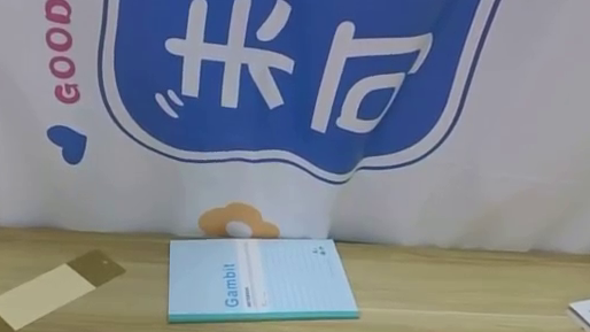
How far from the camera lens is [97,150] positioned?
24.17 inches

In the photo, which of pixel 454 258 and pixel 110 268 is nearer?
pixel 110 268

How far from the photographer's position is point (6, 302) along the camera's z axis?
0.549 m

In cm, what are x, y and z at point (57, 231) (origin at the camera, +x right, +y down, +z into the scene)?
(-29.8, 9.0, 66.5)

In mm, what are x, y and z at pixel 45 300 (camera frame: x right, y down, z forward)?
(-268, 159, 557)

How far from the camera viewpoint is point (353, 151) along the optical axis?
0.644 metres

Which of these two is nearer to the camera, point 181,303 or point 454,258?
point 181,303

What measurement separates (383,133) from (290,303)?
235mm

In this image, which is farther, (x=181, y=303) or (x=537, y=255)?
(x=537, y=255)

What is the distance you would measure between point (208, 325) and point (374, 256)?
242 mm

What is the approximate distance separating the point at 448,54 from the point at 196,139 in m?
0.279

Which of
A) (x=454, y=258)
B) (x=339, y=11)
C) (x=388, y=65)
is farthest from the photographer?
(x=454, y=258)

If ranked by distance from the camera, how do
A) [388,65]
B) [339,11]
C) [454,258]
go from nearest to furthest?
[339,11] → [388,65] → [454,258]

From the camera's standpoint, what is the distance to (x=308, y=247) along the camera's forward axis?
2.266 feet

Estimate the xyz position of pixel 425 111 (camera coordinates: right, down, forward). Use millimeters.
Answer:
(140, -65, 631)

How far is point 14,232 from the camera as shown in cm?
65.2

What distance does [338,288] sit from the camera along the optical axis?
2.063ft

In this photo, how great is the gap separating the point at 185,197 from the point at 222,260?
9.5cm

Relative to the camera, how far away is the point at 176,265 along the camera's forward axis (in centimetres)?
63.2

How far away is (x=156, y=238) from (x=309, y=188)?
0.201 metres

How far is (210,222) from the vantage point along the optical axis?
0.683 meters

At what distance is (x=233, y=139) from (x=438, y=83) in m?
0.226

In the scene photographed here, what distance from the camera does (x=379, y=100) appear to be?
1.940 ft
